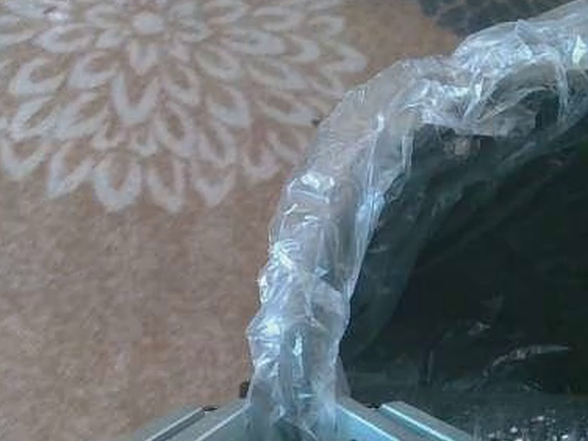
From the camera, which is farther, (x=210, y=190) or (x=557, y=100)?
(x=210, y=190)

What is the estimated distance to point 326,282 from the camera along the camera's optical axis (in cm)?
15.9

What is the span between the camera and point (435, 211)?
0.212 meters

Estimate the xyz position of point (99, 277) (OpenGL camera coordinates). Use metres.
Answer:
(-0.155, -0.045, -0.479)

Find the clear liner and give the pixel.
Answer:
[368,210]

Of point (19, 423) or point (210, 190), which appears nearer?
point (19, 423)

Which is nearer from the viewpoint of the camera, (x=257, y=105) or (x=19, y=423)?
(x=19, y=423)

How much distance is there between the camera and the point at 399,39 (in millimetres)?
709

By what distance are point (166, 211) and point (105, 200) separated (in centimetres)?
5.2

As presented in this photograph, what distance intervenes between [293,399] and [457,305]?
0.119 metres

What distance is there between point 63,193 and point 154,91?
0.461 ft

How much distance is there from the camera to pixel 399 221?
20.2cm

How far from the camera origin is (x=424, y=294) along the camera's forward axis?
9.95 inches

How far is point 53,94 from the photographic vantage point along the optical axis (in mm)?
554

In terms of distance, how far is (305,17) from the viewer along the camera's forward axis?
689 millimetres

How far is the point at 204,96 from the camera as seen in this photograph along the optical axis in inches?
23.53

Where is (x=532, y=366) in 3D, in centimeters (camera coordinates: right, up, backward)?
(10.2, -6.3, -26.9)
